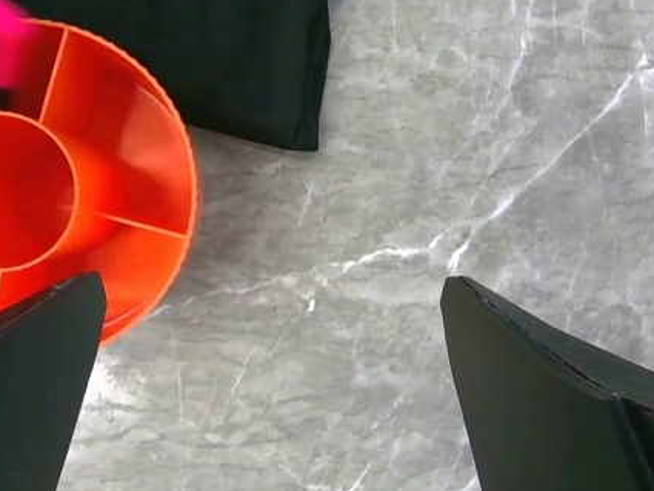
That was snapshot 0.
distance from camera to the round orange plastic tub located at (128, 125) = 32.2 cm
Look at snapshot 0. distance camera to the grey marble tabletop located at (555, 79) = 36.9 cm
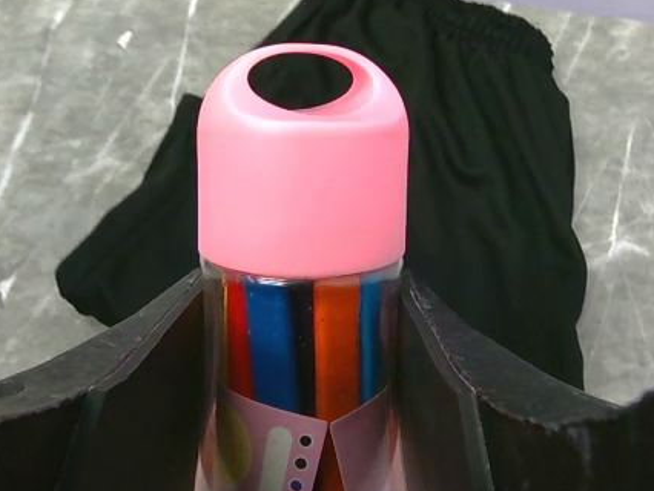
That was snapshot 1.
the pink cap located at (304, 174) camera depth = 10.4 cm
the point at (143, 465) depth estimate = 9.2 cm
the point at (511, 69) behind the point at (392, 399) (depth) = 23.9 cm
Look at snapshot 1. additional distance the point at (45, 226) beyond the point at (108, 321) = 4.9 cm
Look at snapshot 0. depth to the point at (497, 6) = 36.4 cm
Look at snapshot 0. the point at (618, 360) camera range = 9.3 cm
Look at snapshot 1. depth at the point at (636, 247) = 35.8 cm
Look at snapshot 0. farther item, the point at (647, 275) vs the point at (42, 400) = the point at (647, 275)
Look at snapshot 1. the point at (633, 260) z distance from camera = 35.5 cm
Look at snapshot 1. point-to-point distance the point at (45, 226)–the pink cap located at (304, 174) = 30.9 cm
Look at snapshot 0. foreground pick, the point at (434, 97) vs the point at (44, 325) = the point at (44, 325)
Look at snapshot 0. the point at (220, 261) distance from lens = 35.2 cm
